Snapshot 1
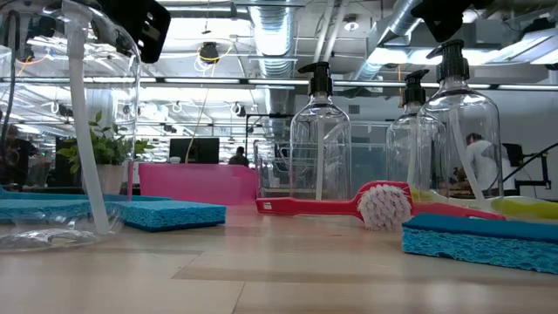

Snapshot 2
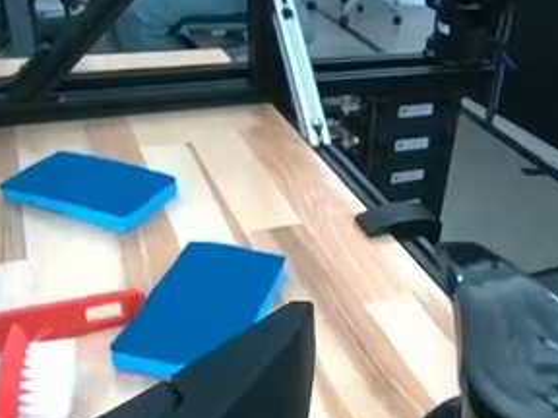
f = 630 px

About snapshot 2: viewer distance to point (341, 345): 0.349 m.
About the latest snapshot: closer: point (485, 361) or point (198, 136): Point (485, 361).
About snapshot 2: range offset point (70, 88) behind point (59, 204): 0.161 m.
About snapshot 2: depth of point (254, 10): 0.619 m.
